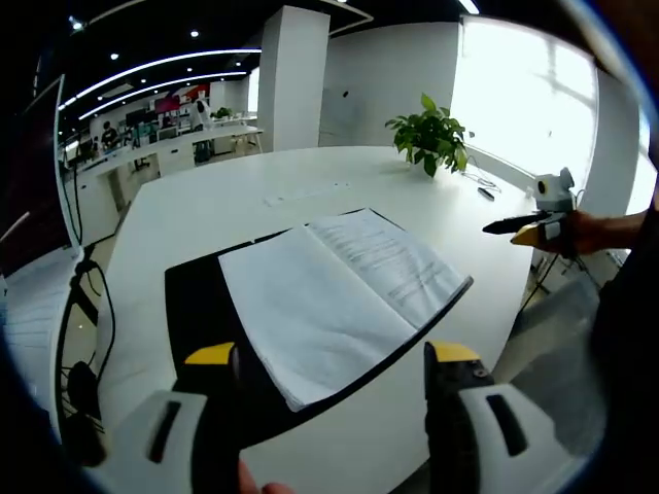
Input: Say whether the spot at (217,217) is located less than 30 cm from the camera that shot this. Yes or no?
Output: no
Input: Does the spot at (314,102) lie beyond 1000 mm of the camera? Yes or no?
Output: yes
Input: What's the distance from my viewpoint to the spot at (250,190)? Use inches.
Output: 24 in
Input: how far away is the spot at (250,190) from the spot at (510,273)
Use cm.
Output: 73 cm
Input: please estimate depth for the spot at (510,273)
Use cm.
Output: 38 cm
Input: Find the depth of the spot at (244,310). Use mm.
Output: 275 mm
